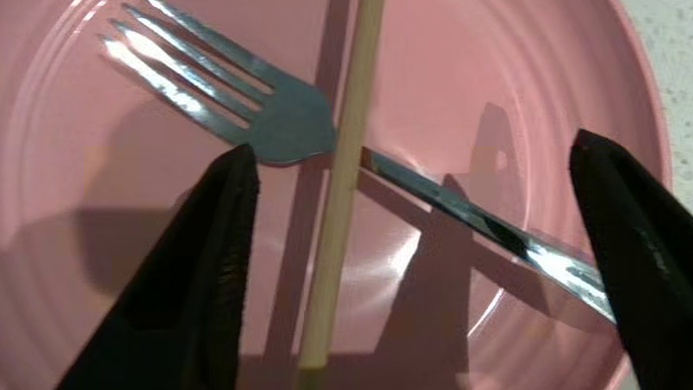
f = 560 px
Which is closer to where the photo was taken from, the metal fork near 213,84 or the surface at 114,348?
surface at 114,348
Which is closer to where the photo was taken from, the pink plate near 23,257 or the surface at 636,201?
surface at 636,201
